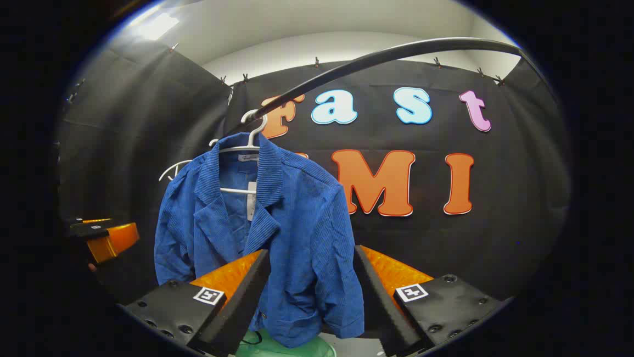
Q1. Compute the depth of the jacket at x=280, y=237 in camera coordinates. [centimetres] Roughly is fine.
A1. Approx. 32 centimetres.

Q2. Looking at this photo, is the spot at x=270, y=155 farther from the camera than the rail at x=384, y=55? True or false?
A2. True.

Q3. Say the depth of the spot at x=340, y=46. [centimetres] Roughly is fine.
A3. Approx. 128 centimetres.

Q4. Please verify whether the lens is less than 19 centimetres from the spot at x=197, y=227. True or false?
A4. False.

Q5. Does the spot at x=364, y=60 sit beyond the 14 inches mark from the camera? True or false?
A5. False.

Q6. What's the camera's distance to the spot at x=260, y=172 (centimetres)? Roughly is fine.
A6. Approx. 32 centimetres.

